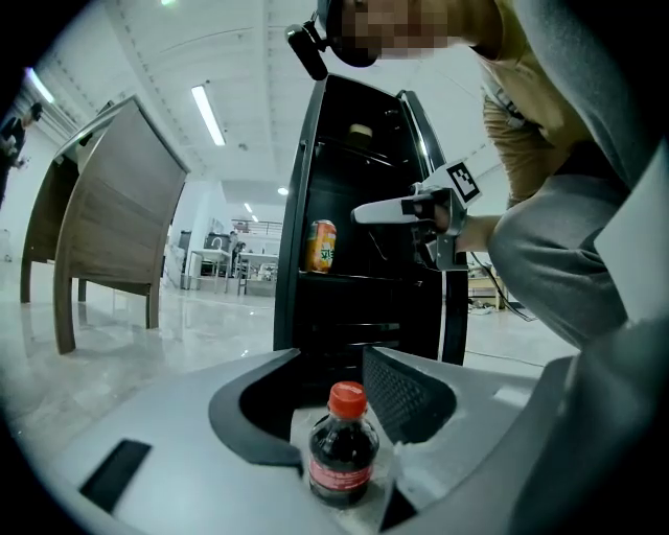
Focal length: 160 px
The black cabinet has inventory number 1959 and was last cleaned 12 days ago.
Is distance camera to the can @ (321,246) smaller than 0.4 feet?
no
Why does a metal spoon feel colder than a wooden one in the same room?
Metal conducts heat away from your hand faster than wood does.
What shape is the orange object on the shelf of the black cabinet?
A cylinder
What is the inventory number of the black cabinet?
The black cabinet's inventory number is 1959.
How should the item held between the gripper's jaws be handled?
Grip it gently around the body and keep it upright so it isn't squeezed or shaken.
how far the can @ (321,246) from the spot at pixel (254,169)
approx. 13.2 feet
Which one is farther, camera-wise: the spot at pixel (203,238) or the spot at pixel (199,362)?
the spot at pixel (203,238)
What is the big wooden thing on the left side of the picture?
It is a wooden desk or table.
